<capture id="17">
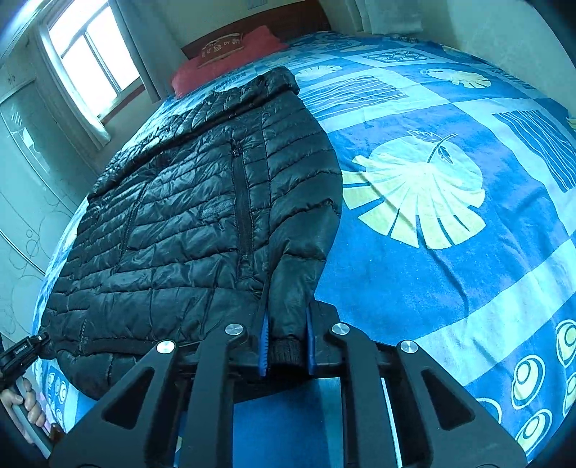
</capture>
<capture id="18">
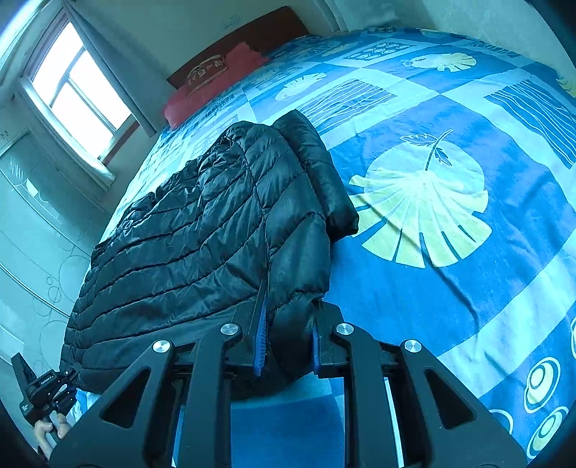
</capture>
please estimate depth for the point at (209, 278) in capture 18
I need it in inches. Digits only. 6.5
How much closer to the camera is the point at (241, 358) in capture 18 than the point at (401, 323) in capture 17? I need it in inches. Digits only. 1.5
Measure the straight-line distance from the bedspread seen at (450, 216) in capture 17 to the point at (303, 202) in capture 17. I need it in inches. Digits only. 4.2
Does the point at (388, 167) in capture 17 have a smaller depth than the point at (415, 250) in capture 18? no
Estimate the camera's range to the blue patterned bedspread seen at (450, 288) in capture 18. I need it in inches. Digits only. 4.1
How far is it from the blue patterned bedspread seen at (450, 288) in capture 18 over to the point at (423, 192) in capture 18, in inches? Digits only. 3.1
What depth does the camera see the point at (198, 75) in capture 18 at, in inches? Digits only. 44.1
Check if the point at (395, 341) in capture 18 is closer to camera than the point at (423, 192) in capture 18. yes
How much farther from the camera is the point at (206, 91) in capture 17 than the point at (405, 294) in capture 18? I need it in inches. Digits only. 26.6
